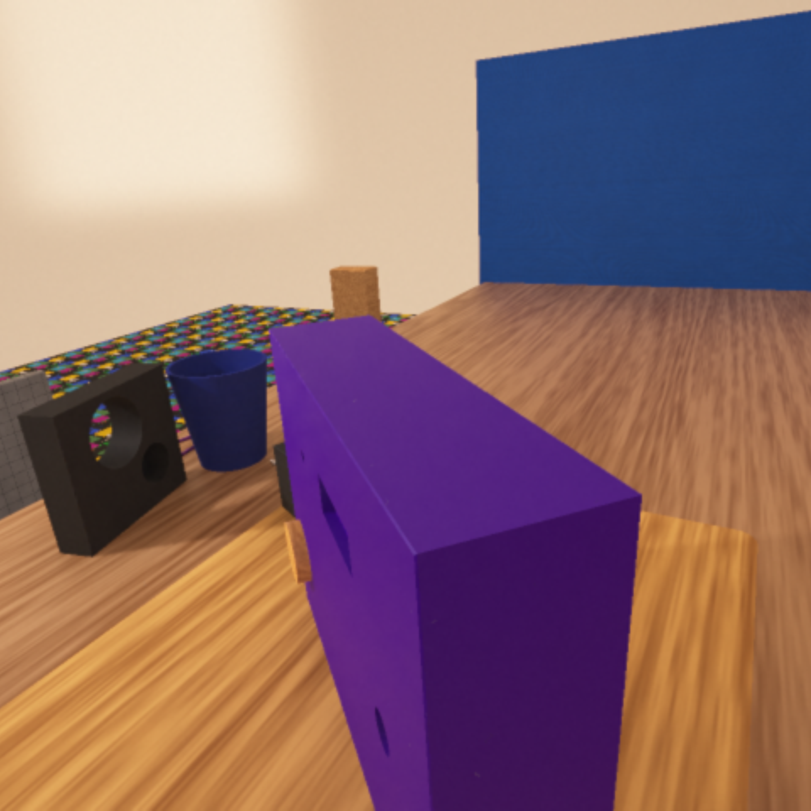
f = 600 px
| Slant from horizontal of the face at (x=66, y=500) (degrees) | 90° |
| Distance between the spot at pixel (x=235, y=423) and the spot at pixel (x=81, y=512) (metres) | 0.143 m |
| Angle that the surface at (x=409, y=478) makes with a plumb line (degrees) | 90° |
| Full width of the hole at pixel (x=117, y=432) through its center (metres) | 0.053 m |
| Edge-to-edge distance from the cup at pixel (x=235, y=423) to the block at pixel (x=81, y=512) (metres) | 0.009 m |
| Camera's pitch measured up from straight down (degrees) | 69° |
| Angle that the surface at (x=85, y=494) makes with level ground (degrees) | 89° |
